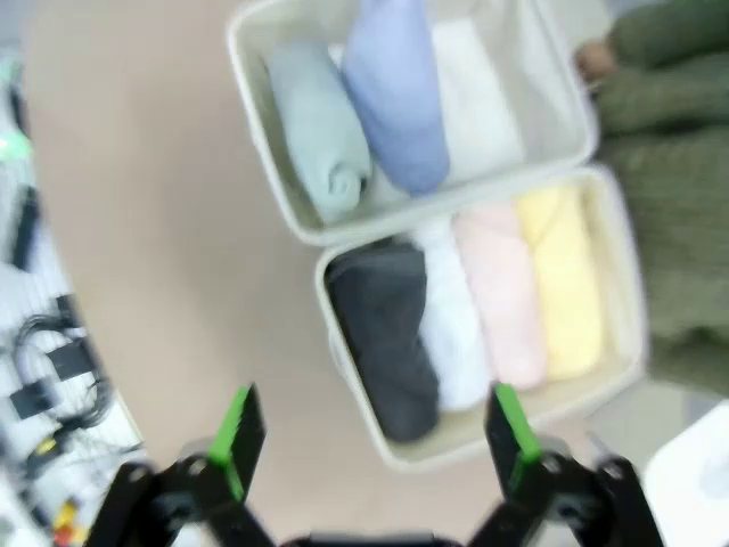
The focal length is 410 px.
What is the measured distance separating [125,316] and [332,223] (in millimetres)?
310

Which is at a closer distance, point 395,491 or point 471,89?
point 471,89

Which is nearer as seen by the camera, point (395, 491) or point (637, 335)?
point (637, 335)

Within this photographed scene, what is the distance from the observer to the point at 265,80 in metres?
0.360

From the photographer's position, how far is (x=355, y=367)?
356mm

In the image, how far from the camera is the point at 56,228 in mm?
431

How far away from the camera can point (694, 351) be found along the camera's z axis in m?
0.399

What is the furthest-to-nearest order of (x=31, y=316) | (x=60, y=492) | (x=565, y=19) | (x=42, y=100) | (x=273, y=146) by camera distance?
(x=60, y=492)
(x=31, y=316)
(x=565, y=19)
(x=42, y=100)
(x=273, y=146)

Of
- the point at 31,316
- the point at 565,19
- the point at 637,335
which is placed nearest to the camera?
the point at 637,335

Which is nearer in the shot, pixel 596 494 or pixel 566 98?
pixel 596 494

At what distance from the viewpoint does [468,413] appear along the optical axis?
1.336ft

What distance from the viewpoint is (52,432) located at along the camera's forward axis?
1.969ft

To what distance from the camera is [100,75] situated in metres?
0.401

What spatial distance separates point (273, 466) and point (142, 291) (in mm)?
279

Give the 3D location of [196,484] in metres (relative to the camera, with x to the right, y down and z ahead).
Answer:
(-0.042, 0.049, 0.088)

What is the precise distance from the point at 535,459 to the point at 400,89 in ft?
1.037

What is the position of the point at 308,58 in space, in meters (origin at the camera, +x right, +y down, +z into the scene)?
(-0.055, -0.214, 0.351)

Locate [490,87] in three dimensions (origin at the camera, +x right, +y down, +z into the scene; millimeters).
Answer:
(143, -227, 425)

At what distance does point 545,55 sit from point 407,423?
37.5cm

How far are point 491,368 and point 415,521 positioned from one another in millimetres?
283

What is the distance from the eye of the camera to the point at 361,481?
0.511m

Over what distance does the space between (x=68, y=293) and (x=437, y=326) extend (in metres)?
0.600

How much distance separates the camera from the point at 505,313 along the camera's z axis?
1.304 feet
